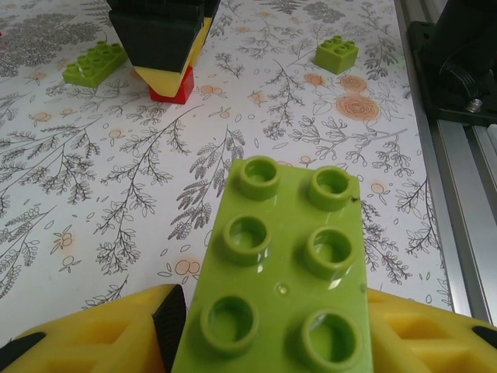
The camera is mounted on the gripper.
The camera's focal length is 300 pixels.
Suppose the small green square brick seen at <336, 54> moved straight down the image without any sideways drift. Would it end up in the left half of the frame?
no

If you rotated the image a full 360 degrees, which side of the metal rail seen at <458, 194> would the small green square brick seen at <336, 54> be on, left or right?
left

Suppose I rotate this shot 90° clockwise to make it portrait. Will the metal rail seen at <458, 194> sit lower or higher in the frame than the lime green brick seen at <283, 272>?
lower

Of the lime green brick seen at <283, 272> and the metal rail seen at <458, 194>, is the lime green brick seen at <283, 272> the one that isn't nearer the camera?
no

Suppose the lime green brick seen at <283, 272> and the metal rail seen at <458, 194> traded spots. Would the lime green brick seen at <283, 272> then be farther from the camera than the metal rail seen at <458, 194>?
yes

